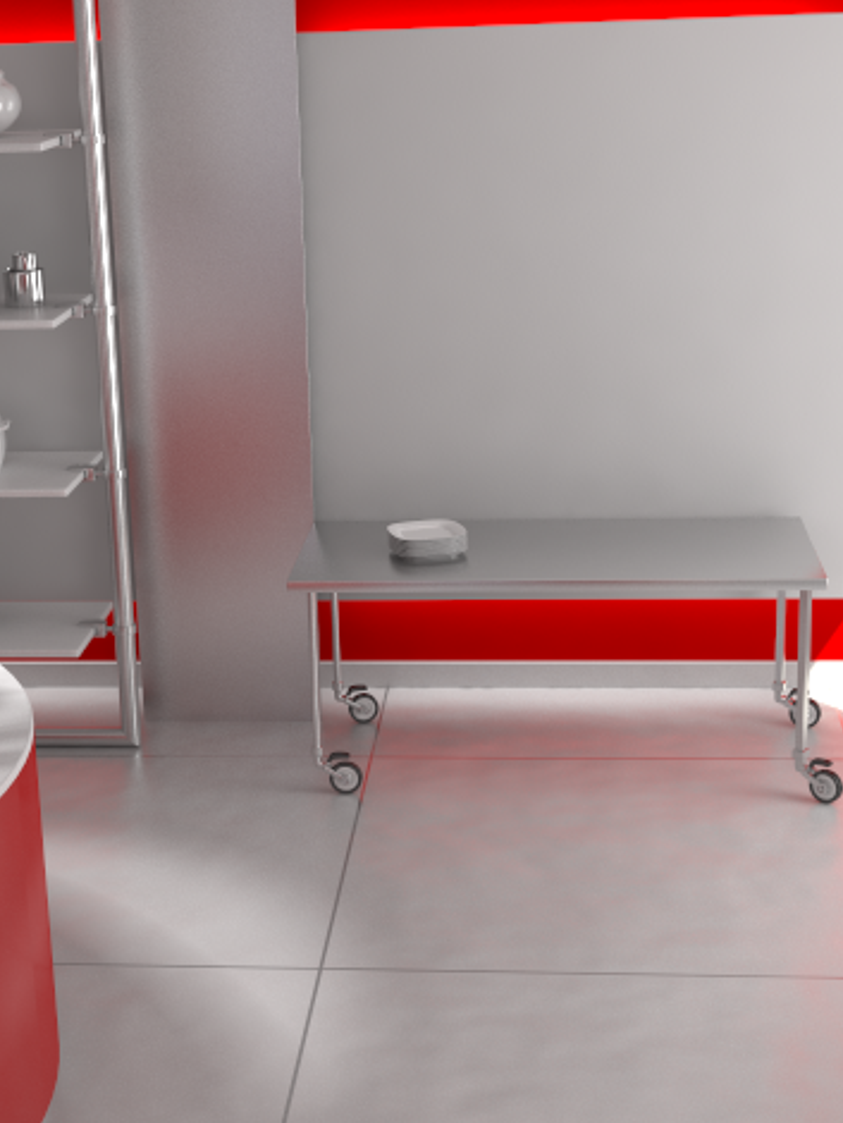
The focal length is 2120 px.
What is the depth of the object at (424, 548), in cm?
643.8
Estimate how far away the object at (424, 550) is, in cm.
644.1
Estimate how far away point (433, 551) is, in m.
6.434
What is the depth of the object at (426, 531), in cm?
642.9
